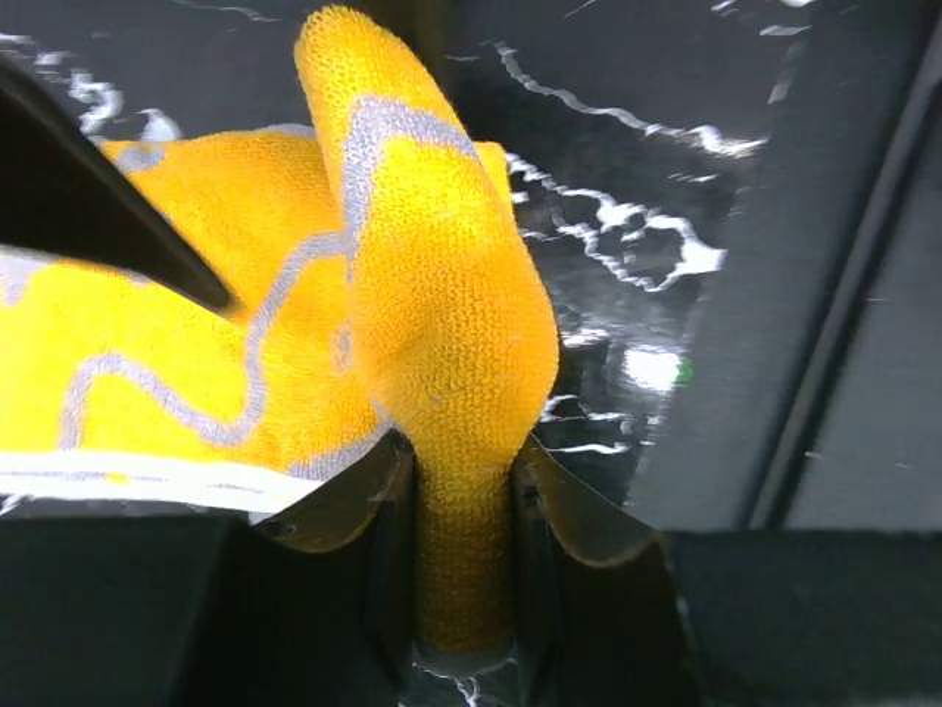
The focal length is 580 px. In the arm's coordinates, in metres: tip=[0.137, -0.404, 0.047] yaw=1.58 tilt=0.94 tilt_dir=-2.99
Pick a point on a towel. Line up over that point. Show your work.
Towel: at (368, 249)
Going straight down, the gripper lands at: (486, 426)
Offset right in the picture ≈ -0.013 m
Offset up in the picture ≈ 0.039 m
Picture right, in the arm's axes = (cos(yaw), sin(yaw)) = (cos(1.58), sin(1.58)) = (-0.009, 1.000)
Picture up, in the arm's axes = (-sin(yaw), cos(yaw)) = (-1.000, -0.009)
Move = offset right × picture right + offset up × picture up = -0.013 × (-0.009, 1.000) + 0.039 × (-1.000, -0.009) = (-0.039, -0.013) m
Target = tip + move = (0.137, -0.404) + (-0.039, -0.013) = (0.098, -0.417) m
Length of the move = √((-0.039)² + (-0.013)²) = 0.041 m
Lined up to begin with (within 0.02 m)? 0.041 ≥ 0.02, so no
